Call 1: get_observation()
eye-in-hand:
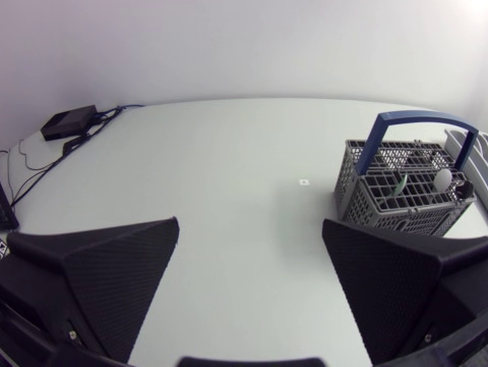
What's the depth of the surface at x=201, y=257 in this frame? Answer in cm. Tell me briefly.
Approximately 34.5 cm.
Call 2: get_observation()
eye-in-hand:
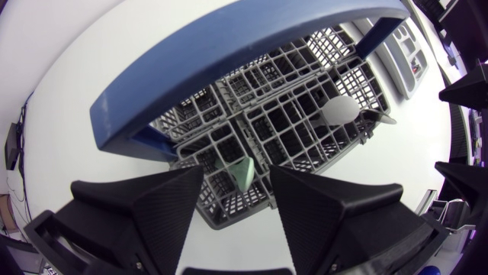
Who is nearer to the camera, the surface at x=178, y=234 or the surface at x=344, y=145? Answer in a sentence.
That would be the surface at x=178, y=234.
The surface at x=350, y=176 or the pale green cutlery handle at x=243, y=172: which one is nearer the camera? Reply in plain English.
The pale green cutlery handle at x=243, y=172, by the look of it.
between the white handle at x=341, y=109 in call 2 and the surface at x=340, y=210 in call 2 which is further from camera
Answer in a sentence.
The white handle at x=341, y=109 in call 2 is the farther one.
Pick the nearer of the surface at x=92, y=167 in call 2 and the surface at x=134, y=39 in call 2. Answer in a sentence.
The surface at x=92, y=167 in call 2 sits closer.
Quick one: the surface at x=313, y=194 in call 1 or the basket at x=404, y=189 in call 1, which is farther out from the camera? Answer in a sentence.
The surface at x=313, y=194 in call 1 sits farther back.
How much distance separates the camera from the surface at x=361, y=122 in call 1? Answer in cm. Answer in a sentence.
The depth is 58.7 cm.
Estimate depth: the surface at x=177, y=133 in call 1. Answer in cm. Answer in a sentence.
It's about 58.7 cm away.
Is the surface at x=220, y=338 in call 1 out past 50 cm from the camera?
No
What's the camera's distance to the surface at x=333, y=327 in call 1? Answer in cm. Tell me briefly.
Somewhere near 25.2 cm.
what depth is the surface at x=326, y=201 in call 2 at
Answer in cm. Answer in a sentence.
Its depth is about 4.7 cm.
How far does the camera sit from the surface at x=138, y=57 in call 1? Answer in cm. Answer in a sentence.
It's roughly 60.5 cm from the lens.
